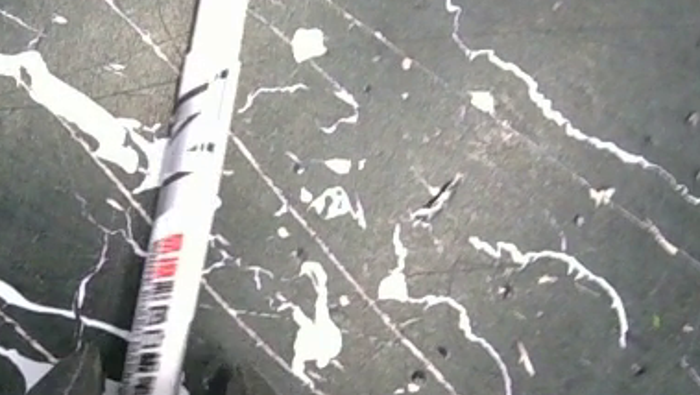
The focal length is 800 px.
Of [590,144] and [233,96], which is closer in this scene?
[233,96]

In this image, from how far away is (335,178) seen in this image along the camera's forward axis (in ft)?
0.511

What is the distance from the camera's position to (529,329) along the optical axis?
168 millimetres

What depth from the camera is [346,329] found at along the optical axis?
0.514 ft

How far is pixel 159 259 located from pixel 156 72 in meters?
0.034

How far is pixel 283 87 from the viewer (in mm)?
153

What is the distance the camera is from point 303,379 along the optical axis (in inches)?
6.07

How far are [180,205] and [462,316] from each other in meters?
0.061

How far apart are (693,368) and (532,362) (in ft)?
0.116

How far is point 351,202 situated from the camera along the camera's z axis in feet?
0.515

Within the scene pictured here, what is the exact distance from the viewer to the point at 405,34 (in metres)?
0.160

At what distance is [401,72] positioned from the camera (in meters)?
0.160

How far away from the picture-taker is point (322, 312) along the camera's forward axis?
0.155 m

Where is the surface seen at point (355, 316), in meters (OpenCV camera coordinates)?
(0.001, 0.023, 0.157)

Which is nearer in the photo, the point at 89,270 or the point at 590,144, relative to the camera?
the point at 89,270

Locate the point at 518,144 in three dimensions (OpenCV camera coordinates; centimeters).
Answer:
(3.1, -1.0, 16.7)

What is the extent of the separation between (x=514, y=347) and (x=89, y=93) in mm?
97

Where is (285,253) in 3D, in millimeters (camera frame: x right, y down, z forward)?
(-12, 11, 153)

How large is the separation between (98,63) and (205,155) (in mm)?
26
